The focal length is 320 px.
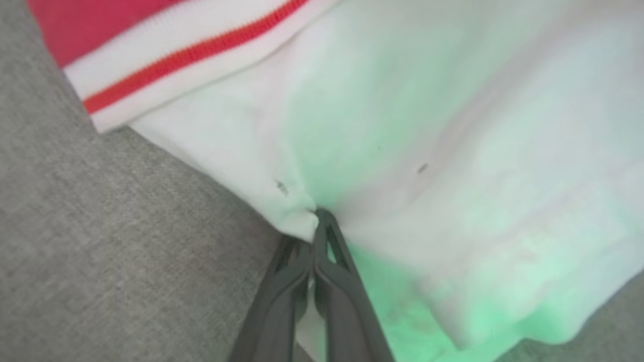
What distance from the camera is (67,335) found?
84mm

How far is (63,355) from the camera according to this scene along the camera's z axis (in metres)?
0.084

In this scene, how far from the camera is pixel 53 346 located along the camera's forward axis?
83mm

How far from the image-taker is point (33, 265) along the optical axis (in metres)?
0.080

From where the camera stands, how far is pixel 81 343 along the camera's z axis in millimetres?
85

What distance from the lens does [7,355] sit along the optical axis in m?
0.081

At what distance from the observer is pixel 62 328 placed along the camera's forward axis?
0.273ft

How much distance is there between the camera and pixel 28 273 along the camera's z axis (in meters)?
0.080
